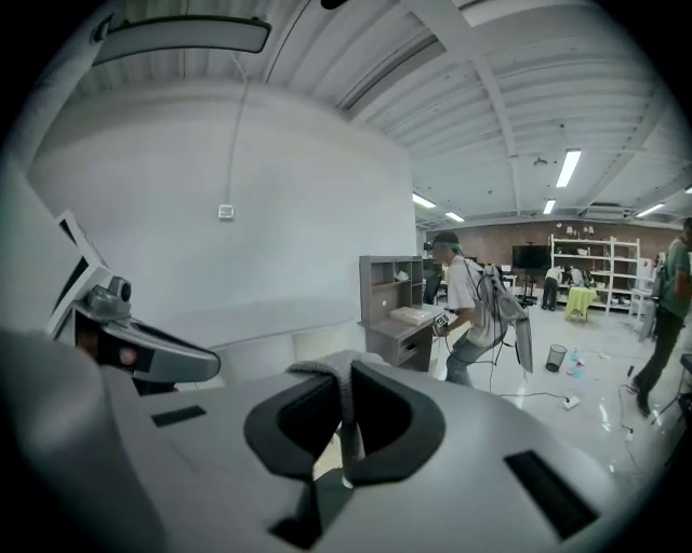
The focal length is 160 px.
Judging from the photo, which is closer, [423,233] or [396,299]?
[396,299]

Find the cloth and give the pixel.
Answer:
[346,392]

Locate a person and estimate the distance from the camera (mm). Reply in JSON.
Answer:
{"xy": [471, 302], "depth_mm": 898}

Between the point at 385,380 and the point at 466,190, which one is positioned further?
the point at 466,190

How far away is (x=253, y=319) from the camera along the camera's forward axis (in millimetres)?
712

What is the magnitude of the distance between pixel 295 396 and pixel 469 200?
17.300ft

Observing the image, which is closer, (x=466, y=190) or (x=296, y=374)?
(x=296, y=374)

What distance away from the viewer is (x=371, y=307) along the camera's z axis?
139.5 centimetres

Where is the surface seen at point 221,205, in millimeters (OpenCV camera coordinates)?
(-774, -432, 781)

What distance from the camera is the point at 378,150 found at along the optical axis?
5.011 feet

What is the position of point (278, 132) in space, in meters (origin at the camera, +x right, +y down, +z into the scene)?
(-0.534, -1.086, 0.916)

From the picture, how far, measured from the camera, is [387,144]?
161.6cm

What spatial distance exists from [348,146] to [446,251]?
4.214ft

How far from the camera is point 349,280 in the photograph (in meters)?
1.380

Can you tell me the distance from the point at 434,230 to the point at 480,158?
3312mm

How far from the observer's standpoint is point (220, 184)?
0.757m

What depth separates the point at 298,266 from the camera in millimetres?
1112

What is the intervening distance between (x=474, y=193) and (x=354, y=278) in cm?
405.9

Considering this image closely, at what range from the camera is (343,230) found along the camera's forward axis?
131.5 centimetres
